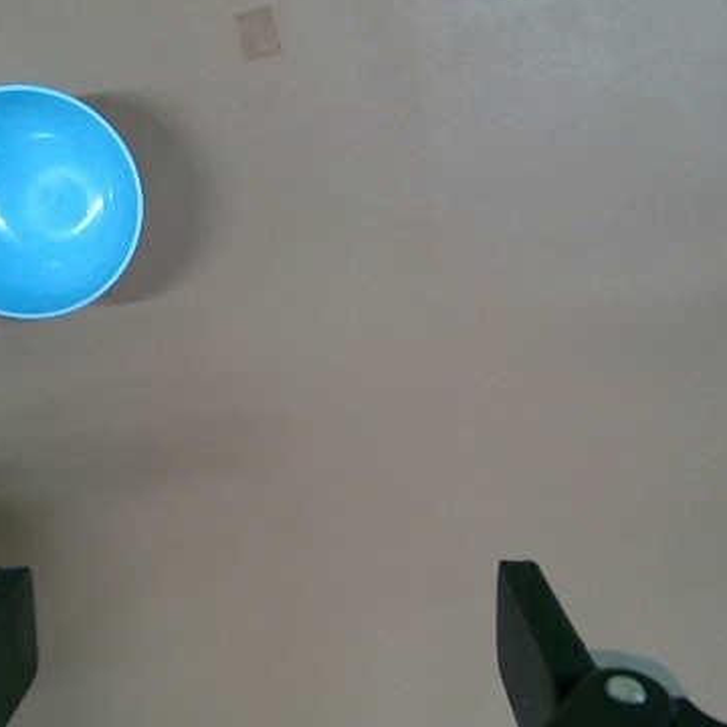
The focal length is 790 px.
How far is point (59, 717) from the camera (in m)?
0.566
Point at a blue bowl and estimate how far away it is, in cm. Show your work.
Position in the image: (23, 182)
Edge pixels: (25, 85), (25, 318)
Apparent span = 318 − 85 = 233 px
Real span ≈ 13.6 cm
Depth = focal length × real span ÷ apparent span = 790 × 13.6 ÷ 233 = 46.1 cm
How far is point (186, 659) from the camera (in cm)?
56.2
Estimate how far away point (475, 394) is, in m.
0.540
